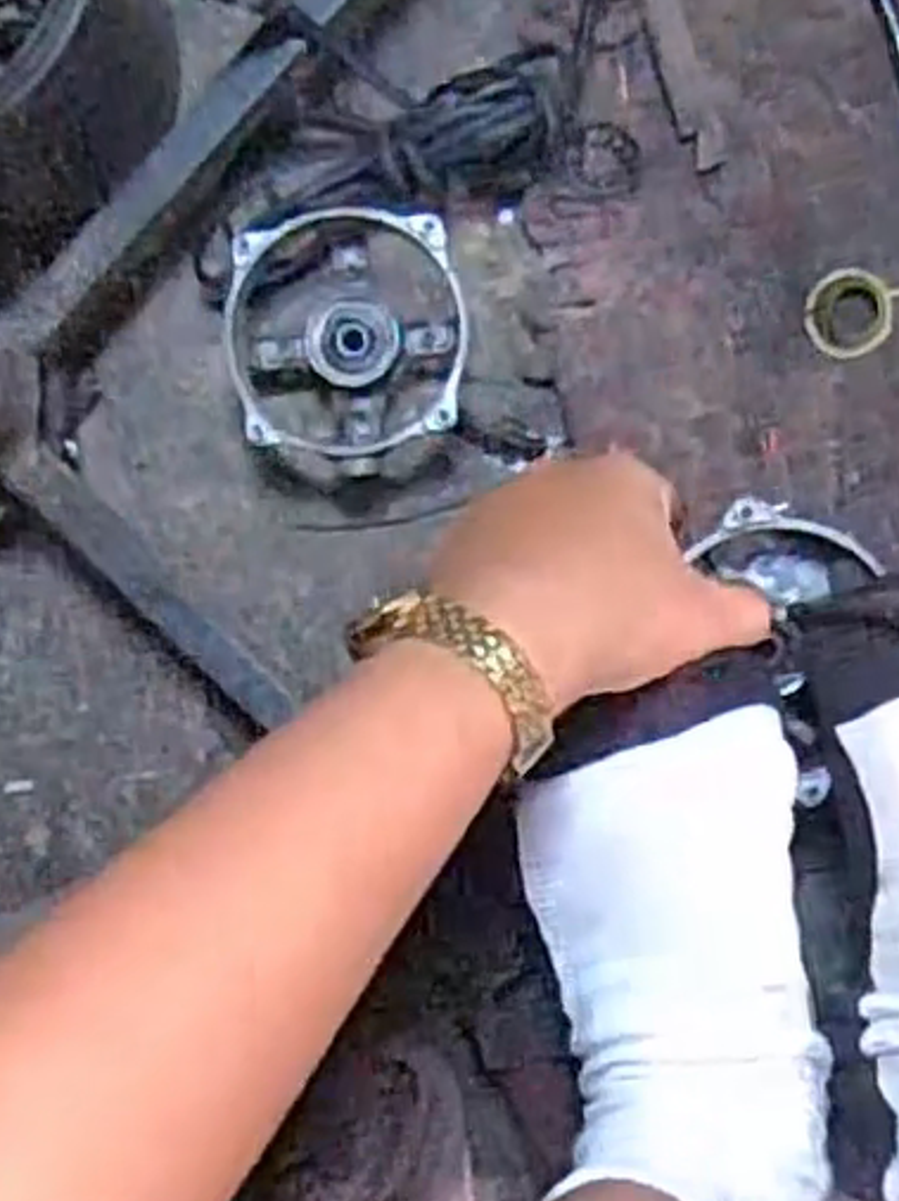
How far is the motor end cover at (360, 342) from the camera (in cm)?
48.3
